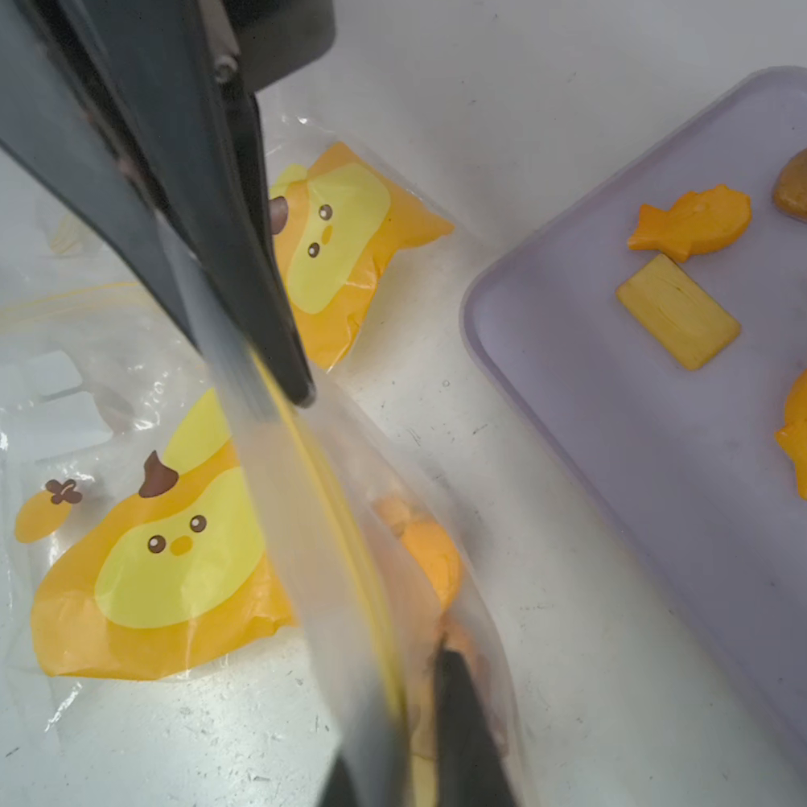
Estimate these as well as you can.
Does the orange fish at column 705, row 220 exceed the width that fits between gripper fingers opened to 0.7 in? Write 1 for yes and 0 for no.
1
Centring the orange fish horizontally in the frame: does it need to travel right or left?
left
